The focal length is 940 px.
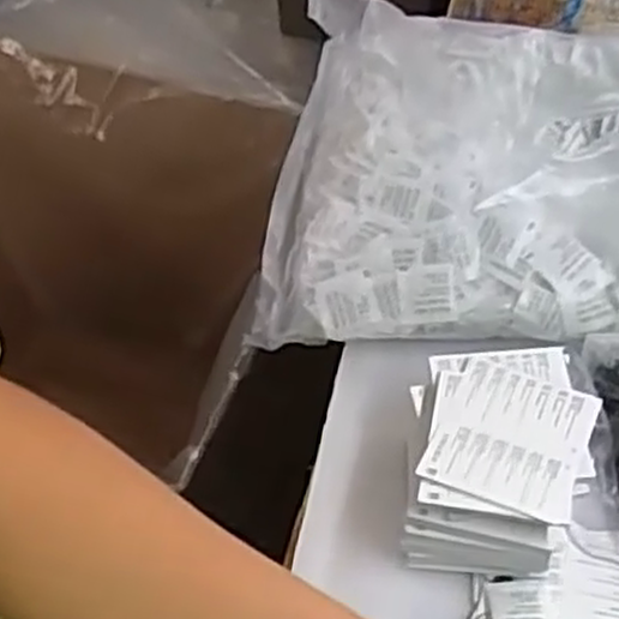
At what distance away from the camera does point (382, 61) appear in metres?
0.776

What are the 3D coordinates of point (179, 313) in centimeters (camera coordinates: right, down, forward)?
(-17.1, 0.8, 130.7)

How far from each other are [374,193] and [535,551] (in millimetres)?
294

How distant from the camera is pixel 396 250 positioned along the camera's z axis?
0.670 metres

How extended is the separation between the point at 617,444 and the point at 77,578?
39.8 centimetres

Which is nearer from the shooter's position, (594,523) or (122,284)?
(594,523)

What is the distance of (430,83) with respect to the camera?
2.494 ft

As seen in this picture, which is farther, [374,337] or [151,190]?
[151,190]

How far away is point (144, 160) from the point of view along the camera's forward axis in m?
1.176

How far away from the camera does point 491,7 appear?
100.2 cm

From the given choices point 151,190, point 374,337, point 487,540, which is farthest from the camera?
point 151,190

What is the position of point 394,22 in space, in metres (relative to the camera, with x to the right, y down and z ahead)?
(0.076, -0.248, 0.836)

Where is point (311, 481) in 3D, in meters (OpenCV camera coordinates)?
(0.002, 0.120, 0.648)

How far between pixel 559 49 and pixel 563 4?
9.07 inches

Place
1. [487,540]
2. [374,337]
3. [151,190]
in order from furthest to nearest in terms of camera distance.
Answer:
[151,190] → [374,337] → [487,540]

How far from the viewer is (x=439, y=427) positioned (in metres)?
0.575

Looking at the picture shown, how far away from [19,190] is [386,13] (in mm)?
602

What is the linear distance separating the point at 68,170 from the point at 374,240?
647 mm

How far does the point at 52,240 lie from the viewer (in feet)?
4.233

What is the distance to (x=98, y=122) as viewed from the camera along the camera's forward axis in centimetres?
110.6

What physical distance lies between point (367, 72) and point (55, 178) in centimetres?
57.2

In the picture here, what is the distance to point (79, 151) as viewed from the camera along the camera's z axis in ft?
3.928
